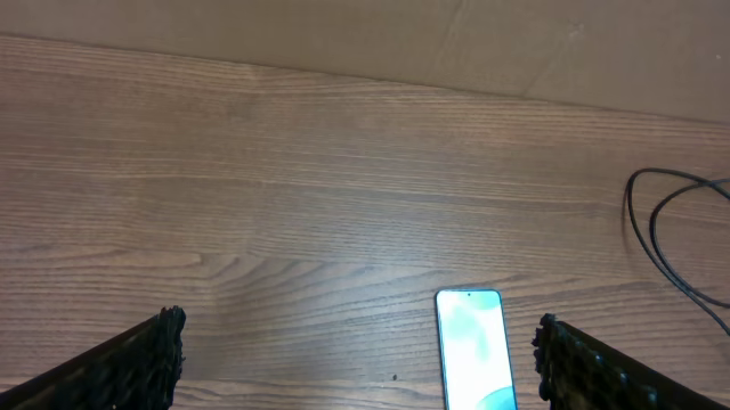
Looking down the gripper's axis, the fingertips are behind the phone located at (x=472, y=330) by 0.231m.
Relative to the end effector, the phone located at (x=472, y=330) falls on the right.
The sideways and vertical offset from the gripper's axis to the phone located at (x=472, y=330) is 0.116m to the right and 0.227m down.
